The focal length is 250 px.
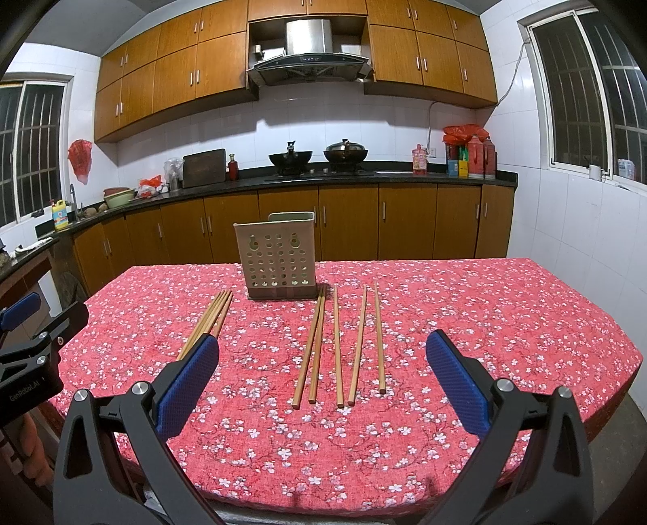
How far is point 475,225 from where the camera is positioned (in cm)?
160.0

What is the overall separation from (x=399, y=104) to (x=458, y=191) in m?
0.953

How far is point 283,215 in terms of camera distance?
44.7 cm

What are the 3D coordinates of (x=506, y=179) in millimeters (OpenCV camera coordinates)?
(1509, -685, 1563)

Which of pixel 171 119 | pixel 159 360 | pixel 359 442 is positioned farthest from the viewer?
pixel 171 119

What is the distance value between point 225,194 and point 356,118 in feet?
4.056

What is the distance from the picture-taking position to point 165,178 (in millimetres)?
1842

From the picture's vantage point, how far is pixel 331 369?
11.22 inches

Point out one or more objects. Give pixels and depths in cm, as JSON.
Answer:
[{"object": "beige perforated utensil holder", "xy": [279, 260], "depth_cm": 41.9}, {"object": "red flowered cloth", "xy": [485, 323], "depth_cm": 33.3}]

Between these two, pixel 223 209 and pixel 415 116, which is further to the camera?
pixel 415 116

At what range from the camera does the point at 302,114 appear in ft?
5.923

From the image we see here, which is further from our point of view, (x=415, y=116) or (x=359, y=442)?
(x=415, y=116)

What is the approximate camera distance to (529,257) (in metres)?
1.413

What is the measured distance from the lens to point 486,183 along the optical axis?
148.2cm

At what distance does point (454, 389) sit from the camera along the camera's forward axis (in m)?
0.078

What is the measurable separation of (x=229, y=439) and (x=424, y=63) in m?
2.202

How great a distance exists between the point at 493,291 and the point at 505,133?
75.36 inches

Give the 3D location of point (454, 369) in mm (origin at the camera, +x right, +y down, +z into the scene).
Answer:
(51, 42, 81)
